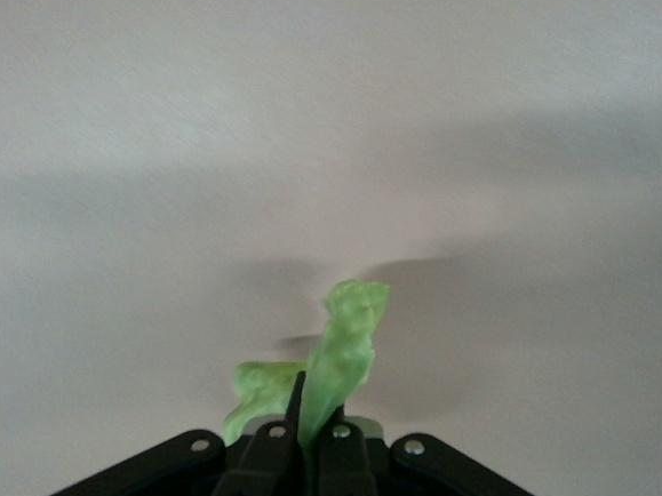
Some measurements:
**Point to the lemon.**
The camera can't see the lemon from here.

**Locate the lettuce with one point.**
(x=327, y=369)

